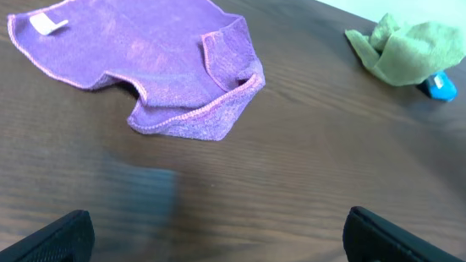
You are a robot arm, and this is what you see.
What's the approach distance from the fingertips to the purple cloth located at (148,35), in cm?
28.5

How far is the purple cloth from the tool's pointing line, up or down, in the wrist camera image, in cm? Positive means down.
-2.1

Sideways distance, fingertips to the purple cloth, in cm? Use signs: + is left.
+8.1

